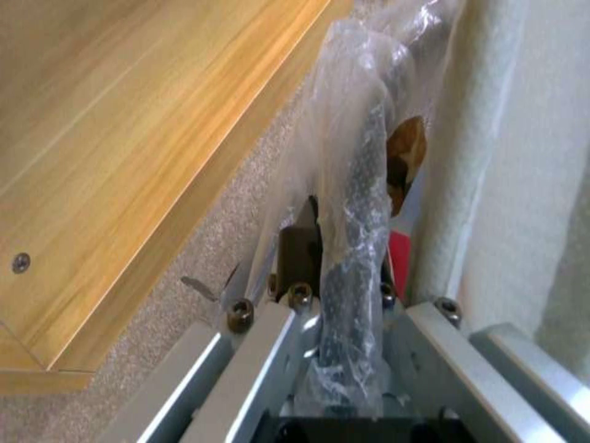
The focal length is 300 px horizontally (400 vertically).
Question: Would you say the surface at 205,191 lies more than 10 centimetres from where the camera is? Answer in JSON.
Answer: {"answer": true}

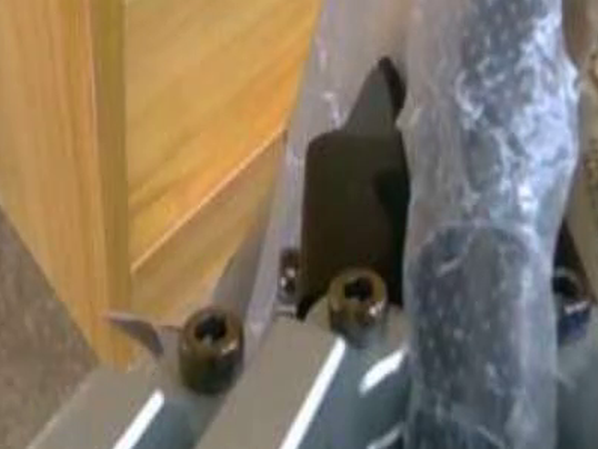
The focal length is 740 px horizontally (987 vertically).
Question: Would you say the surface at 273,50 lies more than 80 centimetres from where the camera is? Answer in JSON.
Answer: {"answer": false}

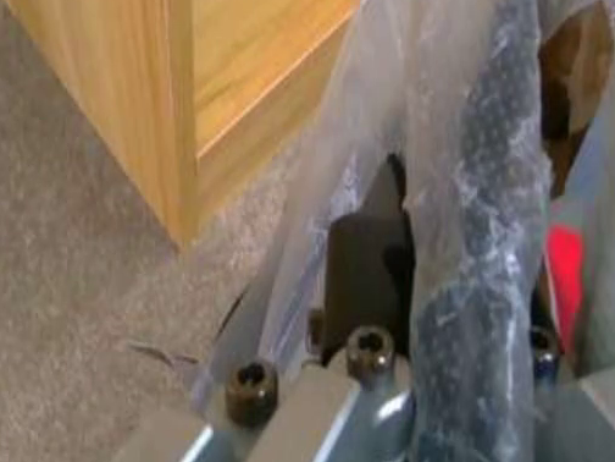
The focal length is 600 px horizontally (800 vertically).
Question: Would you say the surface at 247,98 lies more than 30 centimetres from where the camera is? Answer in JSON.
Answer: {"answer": true}

